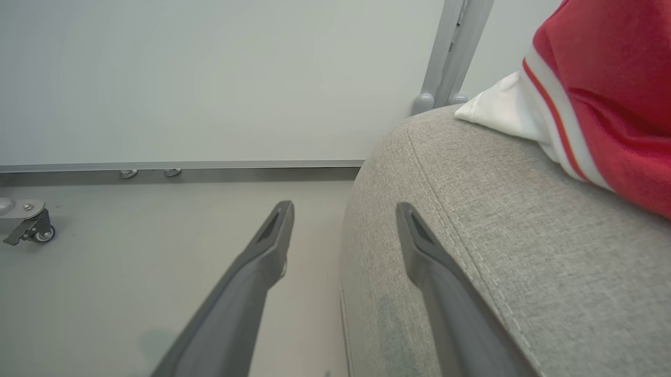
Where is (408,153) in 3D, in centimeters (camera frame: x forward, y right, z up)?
(20.0, 5.7, 2.7)

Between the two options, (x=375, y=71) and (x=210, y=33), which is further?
(x=375, y=71)

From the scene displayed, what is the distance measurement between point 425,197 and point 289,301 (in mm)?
341

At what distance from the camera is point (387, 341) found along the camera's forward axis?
5.92 inches

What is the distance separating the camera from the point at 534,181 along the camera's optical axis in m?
0.140

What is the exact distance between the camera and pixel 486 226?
0.132m

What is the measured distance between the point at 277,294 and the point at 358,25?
45.6 cm

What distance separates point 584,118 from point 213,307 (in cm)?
17.9

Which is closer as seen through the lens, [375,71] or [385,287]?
[385,287]

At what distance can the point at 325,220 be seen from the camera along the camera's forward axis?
1.796ft

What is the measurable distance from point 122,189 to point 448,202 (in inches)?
28.21

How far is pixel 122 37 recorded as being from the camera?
380 millimetres

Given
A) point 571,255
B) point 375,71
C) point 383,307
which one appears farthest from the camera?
point 375,71

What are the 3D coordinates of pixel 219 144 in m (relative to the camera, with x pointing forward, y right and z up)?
(0.527, -0.239, 0.090)

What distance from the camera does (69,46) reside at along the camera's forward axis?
37.8 cm

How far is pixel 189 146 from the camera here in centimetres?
52.4

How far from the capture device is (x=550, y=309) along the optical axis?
0.327ft

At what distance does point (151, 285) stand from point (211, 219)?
6.18 inches

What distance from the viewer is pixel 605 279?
9.9 cm

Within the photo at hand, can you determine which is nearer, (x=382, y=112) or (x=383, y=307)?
(x=383, y=307)

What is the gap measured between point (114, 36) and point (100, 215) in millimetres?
366

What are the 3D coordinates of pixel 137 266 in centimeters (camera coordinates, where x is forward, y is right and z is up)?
(45.2, -35.8, -14.2)

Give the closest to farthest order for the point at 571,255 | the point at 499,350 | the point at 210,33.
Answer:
the point at 499,350, the point at 571,255, the point at 210,33
